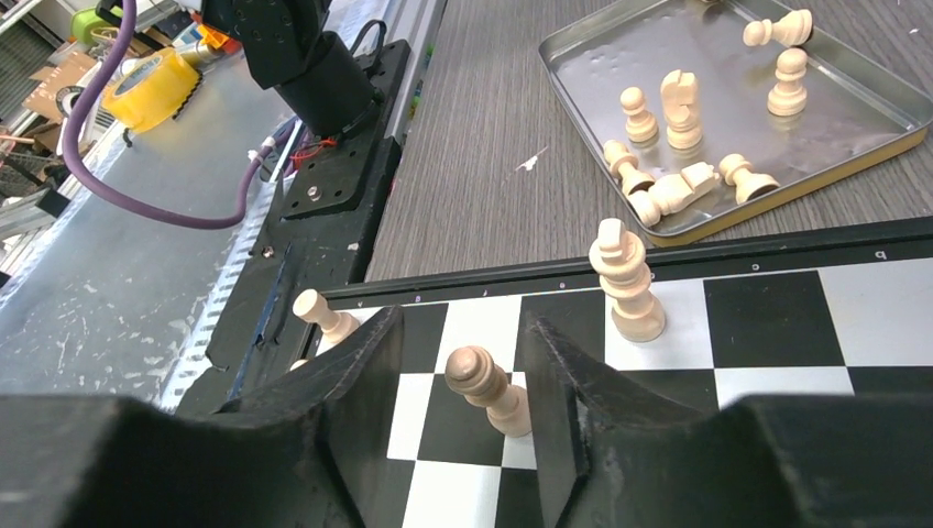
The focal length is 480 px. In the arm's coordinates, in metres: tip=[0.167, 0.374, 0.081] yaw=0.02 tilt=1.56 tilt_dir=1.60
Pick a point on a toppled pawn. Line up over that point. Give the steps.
Toppled pawn: at (474, 376)
Spot straight below the gripper: (523, 400)
Error right in the image ≈ 0.003 m
Error up in the image ≈ -0.018 m (as if seen from straight overhead; perspective puts the point's pixel above the landing spot)
Image right, in the arm's axes = (cos(yaw), sin(yaw)) = (cos(0.02), sin(0.02)) = (1.000, 0.020)
Image up, in the arm's axes = (-sin(yaw), cos(yaw)) = (-0.020, 1.000)
Move = error right × image right + error up × image up = 0.003 × (1.000, 0.020) + (-0.018) × (-0.020, 1.000) = (0.003, -0.018) m
Target = tip + move = (0.167, 0.374) + (0.003, -0.018) = (0.170, 0.356) m
Length of the move = √(0.003² + (-0.018)²) = 0.018 m
Lined up to begin with (within 0.02 m)? 0.018 < 0.02, so yes
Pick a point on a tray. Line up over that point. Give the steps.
Tray: at (643, 39)
Spot straight below the gripper: (523, 400)
Error right in the image ≈ 0.098 m
Error up in the image ≈ 0.222 m
Image right, in the arm's axes = (cos(yaw), sin(yaw)) = (cos(0.02), sin(0.02)) = (1.000, 0.020)
Image up, in the arm's axes = (-sin(yaw), cos(yaw)) = (-0.020, 1.000)
Move = error right × image right + error up × image up = 0.098 × (1.000, 0.020) + 0.222 × (-0.020, 1.000) = (0.094, 0.224) m
Target = tip + move = (0.167, 0.374) + (0.094, 0.224) = (0.261, 0.598) m
Length of the move = √(0.094² + 0.224²) = 0.243 m
Lined up to begin with (within 0.02 m)? 0.243 ≥ 0.02, so no
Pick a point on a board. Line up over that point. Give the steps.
Board: at (798, 319)
Spot straight below the gripper: (523, 400)
Error right in the image ≈ 0.101 m
Error up in the image ≈ 0.002 m
Image right, in the arm's axes = (cos(yaw), sin(yaw)) = (cos(0.02), sin(0.02)) = (1.000, 0.020)
Image up, in the arm's axes = (-sin(yaw), cos(yaw)) = (-0.020, 1.000)
Move = error right × image right + error up × image up = 0.101 × (1.000, 0.020) + 0.002 × (-0.020, 1.000) = (0.101, 0.004) m
Target = tip + move = (0.167, 0.374) + (0.101, 0.004) = (0.268, 0.378) m
Length of the move = √(0.101² + 0.004²) = 0.101 m
Lined up to begin with (within 0.02 m)? 0.101 ≥ 0.02, so no
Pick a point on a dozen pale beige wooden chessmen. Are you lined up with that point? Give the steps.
Dozen pale beige wooden chessmen: at (616, 250)
Spot straight below the gripper: (523, 400)
Error right in the image ≈ 0.051 m
Error up in the image ≈ 0.008 m
Image right, in the arm's axes = (cos(yaw), sin(yaw)) = (cos(0.02), sin(0.02)) = (1.000, 0.020)
Image up, in the arm's axes = (-sin(yaw), cos(yaw)) = (-0.020, 1.000)
Move = error right × image right + error up × image up = 0.051 × (1.000, 0.020) + 0.008 × (-0.020, 1.000) = (0.051, 0.009) m
Target = tip + move = (0.167, 0.374) + (0.051, 0.009) = (0.218, 0.383) m
Length of the move = √(0.051² + 0.009²) = 0.052 m
Lined up (within 0.02 m)? 0.052 ≥ 0.02, so no
